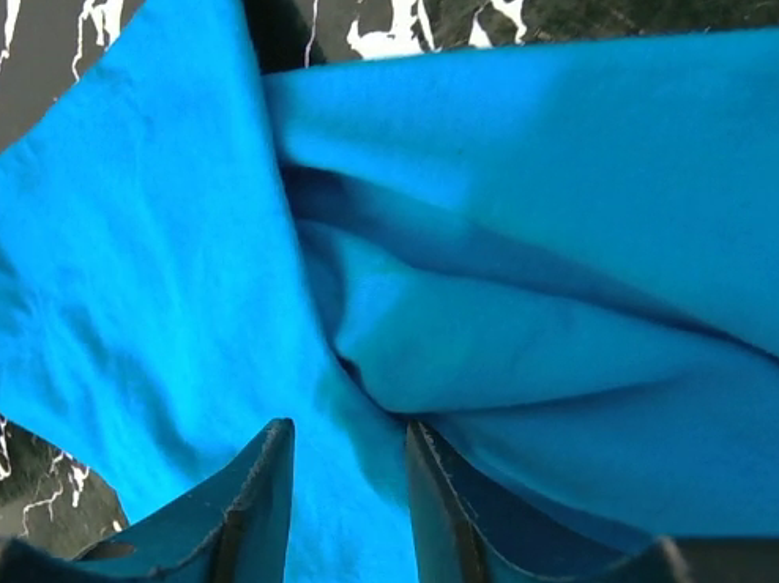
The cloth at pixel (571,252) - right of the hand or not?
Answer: Yes.
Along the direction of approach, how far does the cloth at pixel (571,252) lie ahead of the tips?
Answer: About 0.6 cm, forward only.
